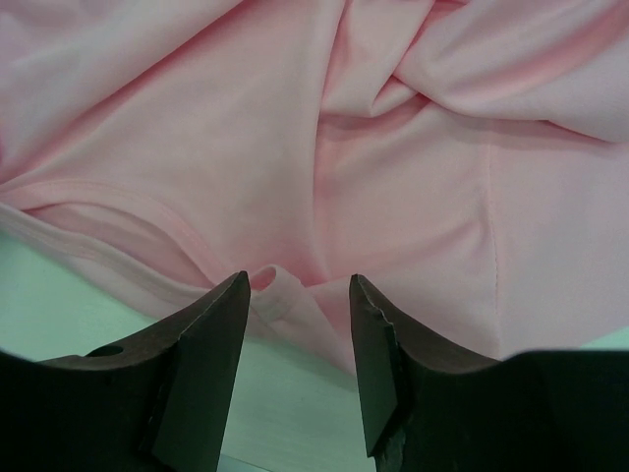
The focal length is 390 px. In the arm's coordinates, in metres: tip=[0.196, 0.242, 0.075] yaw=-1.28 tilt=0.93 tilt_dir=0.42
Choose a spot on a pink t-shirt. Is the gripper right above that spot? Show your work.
Pink t-shirt: at (430, 147)
Where the gripper would land: (320, 276)
Gap right in the picture ≈ 0.057 m
Gap up in the picture ≈ 0.068 m
Picture right, in the arm's axes = (cos(yaw), sin(yaw)) = (cos(-1.28), sin(-1.28)) = (0.287, -0.958)
Picture up, in the arm's axes = (-sin(yaw), cos(yaw)) = (0.958, 0.287)
Move = gap right · picture right + gap up · picture up = 0.057 · (0.287, -0.958) + 0.068 · (0.958, 0.287) = (0.082, -0.035) m
Target = tip + move = (0.196, 0.242) + (0.082, -0.035) = (0.278, 0.207) m
Distance to move = √(0.082² + (-0.035)²) = 0.089 m
Lined up (within 0.02 m)? 0.089 ≥ 0.02, so no
